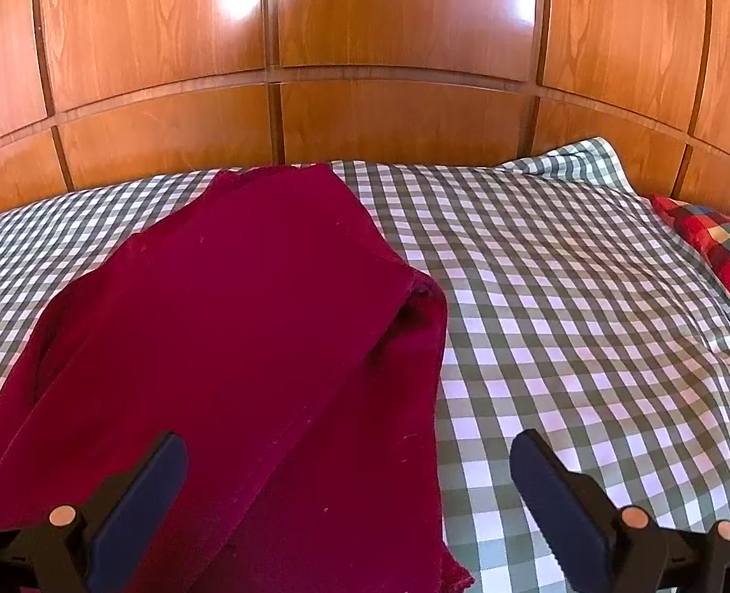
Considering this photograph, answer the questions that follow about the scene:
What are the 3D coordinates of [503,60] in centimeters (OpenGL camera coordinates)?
(21.4, 36.7, -50.9)

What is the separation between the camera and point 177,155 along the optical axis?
0.550 m

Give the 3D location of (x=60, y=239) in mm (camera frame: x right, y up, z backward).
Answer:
(-392, 85, -400)

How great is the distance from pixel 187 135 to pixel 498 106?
0.484 meters

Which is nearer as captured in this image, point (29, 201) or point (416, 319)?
point (416, 319)

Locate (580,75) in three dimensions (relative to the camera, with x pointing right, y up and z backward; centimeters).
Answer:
(36.1, 37.8, -51.8)

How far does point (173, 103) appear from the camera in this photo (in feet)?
1.631

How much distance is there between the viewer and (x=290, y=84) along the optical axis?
51.1 centimetres

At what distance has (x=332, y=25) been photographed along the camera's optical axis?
46.2cm

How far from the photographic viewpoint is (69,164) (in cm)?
51.0

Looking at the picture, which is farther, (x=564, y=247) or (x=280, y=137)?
(x=280, y=137)

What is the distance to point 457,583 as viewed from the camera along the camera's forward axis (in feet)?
0.449

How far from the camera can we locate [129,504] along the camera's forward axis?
0.221 feet

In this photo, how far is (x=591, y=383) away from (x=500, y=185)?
13.50 inches

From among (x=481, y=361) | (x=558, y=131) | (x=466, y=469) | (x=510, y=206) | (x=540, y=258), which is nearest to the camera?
(x=466, y=469)

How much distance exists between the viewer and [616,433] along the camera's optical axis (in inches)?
8.44

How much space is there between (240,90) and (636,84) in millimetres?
676

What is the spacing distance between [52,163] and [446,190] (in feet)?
2.114

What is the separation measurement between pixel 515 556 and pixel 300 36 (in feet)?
1.992

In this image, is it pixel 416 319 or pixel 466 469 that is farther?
pixel 416 319

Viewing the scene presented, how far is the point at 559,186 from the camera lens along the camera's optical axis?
1.755 feet

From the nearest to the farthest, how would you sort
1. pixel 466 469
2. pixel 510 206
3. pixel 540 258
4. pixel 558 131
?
pixel 466 469
pixel 540 258
pixel 510 206
pixel 558 131

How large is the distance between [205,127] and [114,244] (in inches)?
9.97
